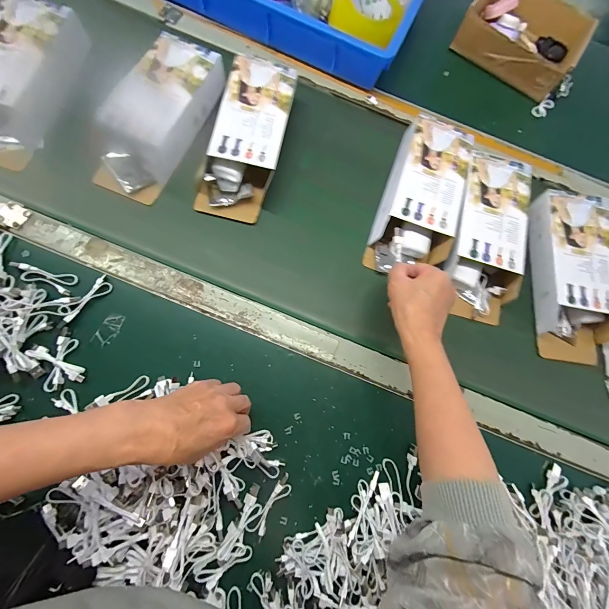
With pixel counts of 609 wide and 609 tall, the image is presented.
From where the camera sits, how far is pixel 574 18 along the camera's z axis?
0.62 m

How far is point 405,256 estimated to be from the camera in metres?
0.48

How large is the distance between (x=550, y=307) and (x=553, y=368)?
13.3cm

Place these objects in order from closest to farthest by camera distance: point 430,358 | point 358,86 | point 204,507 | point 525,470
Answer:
point 430,358
point 204,507
point 525,470
point 358,86

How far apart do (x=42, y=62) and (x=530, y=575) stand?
2.718ft

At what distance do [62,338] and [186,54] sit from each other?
0.45 metres

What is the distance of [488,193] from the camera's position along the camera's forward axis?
47.4 centimetres

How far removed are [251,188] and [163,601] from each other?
489mm

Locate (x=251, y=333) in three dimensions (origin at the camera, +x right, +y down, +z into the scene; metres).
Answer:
(-0.072, 0.040, 0.423)

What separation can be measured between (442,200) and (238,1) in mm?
468

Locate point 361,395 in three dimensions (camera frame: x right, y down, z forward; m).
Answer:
(0.077, 0.121, 0.419)

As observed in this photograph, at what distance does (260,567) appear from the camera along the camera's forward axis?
0.35 meters

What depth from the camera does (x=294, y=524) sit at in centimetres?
37.1

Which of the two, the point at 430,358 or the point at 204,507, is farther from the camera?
the point at 204,507

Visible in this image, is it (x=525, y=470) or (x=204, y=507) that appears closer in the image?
(x=204, y=507)

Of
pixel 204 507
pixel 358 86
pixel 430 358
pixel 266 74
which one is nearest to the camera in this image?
pixel 430 358

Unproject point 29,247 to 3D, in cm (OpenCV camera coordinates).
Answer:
(-36.7, -7.6, 41.7)

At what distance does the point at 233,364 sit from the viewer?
40.8cm

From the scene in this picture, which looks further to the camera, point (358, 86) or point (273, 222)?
point (358, 86)

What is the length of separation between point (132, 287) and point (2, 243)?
172 mm

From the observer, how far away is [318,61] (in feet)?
1.74

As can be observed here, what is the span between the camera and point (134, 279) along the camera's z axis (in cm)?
42.6

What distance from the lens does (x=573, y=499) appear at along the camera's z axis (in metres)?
0.39
